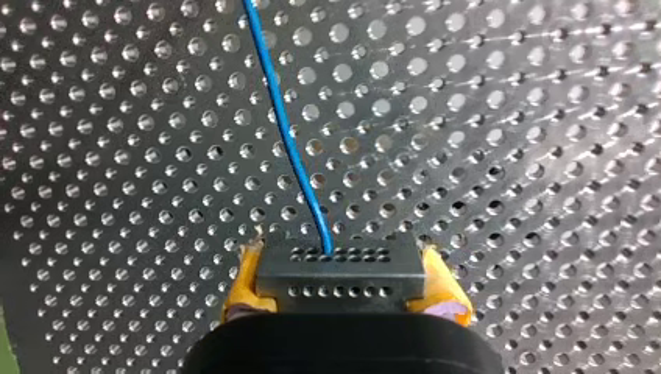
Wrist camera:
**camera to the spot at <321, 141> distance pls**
approx. 10.6 inches

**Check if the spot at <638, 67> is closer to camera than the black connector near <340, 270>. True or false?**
false

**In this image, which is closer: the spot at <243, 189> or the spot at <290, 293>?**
the spot at <290, 293>

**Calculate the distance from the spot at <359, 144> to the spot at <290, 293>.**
approx. 6.4 inches

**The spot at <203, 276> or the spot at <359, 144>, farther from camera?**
the spot at <203, 276>

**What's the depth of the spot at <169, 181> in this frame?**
approx. 11.4 inches

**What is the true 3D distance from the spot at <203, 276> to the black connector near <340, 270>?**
approx. 8.6 inches

